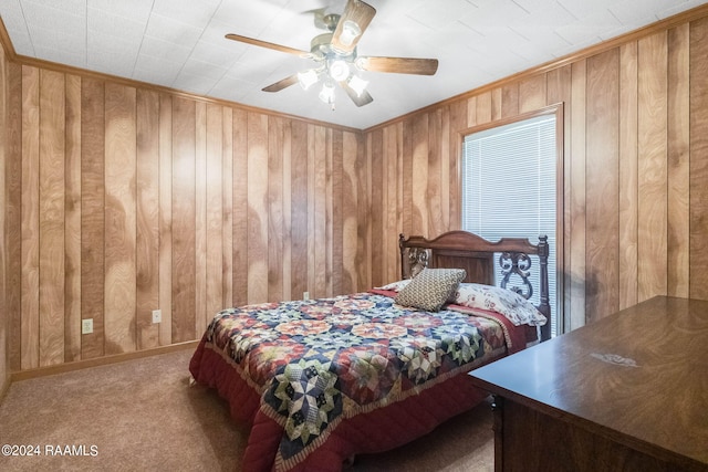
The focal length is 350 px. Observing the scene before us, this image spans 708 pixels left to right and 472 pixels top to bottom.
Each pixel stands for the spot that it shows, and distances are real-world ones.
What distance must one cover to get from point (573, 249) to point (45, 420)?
12.3 feet

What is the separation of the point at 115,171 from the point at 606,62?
13.1 ft

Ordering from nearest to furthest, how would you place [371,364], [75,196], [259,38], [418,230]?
1. [371,364]
2. [259,38]
3. [75,196]
4. [418,230]

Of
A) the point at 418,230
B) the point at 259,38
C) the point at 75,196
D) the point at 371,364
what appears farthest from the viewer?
the point at 418,230

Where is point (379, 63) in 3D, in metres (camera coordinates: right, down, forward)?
(0.16, -1.05, 2.15)

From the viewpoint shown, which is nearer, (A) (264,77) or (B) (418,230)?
(A) (264,77)

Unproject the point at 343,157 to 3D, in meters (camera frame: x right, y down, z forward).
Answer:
(-0.13, -0.99, 4.45)

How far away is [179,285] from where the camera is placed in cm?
342

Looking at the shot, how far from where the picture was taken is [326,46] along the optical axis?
2.12 metres

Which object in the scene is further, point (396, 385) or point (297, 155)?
point (297, 155)

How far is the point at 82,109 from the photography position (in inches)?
116

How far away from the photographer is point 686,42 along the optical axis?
7.15ft

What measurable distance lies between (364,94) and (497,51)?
3.46 ft

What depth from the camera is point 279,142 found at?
3977 mm

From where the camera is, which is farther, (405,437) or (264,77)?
(264,77)

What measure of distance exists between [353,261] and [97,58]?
3185mm

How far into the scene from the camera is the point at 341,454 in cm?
153

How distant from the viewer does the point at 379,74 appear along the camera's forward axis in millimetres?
2979

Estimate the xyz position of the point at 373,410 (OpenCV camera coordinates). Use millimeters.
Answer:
(93, 837, 1686)

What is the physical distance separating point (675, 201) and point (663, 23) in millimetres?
1132

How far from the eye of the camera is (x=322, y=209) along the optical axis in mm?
4281

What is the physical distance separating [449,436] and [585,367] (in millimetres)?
1230

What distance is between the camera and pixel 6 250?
2.57 m
